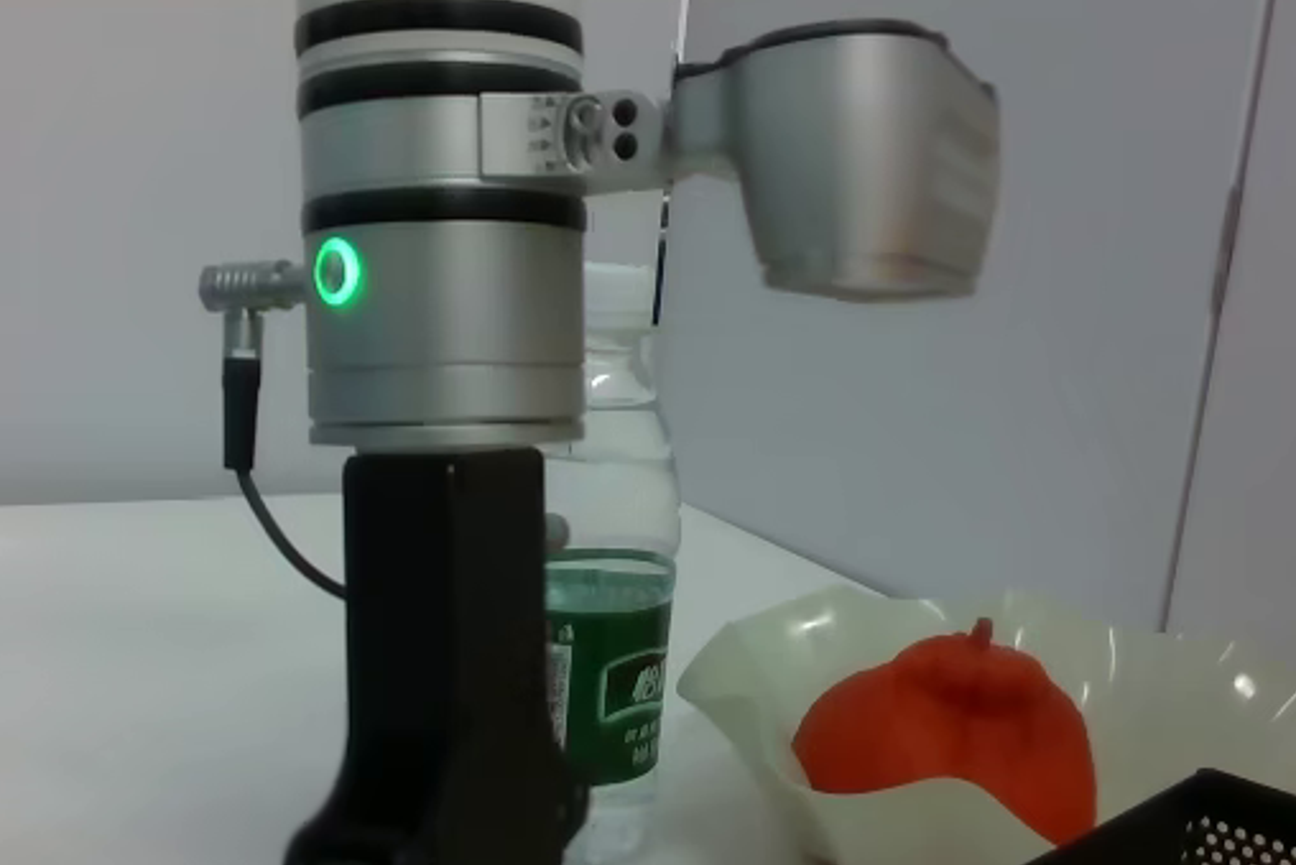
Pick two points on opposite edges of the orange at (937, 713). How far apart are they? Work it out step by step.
Physical size ~ 7.7 cm
Edges: (828, 690), (1090, 747)
Size in pixels = sqrt((1090 - 828)**2 + (747 - 690)**2) = 268 px
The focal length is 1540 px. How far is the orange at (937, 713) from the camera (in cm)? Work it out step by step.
Distance = focal length * physical size / size in pixels = 1540 * 7.7 / 268 = 44.2 cm
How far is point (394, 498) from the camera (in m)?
0.28
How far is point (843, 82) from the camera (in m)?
0.24
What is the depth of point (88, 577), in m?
0.71
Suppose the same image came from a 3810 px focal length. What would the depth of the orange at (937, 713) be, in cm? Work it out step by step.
Distance = focal length * physical size / size in pixels = 3810 * 7.7 / 268 = 109.5 cm
